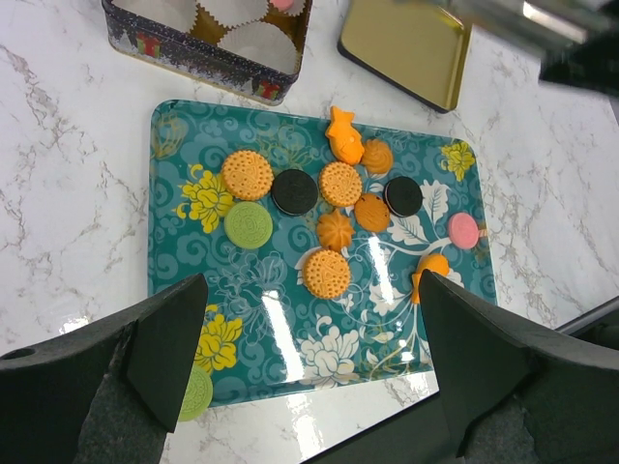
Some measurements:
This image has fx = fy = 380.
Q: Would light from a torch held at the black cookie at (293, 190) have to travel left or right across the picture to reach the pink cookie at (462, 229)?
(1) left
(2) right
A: (2)
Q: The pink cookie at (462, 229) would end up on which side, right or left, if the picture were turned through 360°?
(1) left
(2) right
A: (2)
